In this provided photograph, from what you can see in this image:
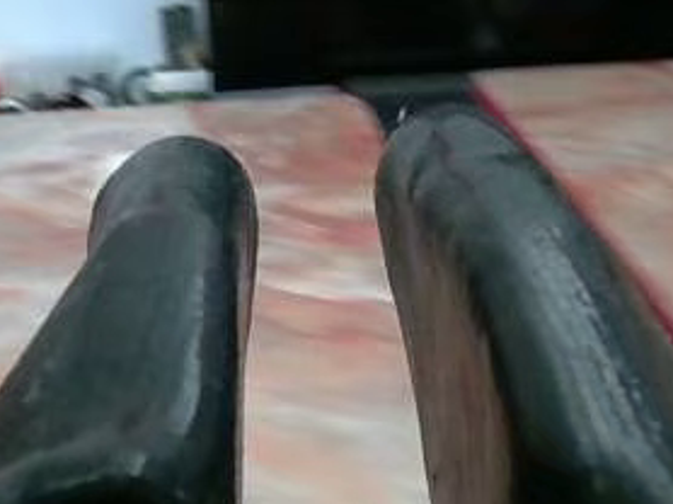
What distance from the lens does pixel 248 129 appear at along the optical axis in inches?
31.81

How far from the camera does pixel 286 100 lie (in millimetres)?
874

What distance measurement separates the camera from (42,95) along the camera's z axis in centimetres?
106.7

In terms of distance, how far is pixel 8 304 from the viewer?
0.49m

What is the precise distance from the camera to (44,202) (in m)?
0.64

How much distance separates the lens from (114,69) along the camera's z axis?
1.06 meters
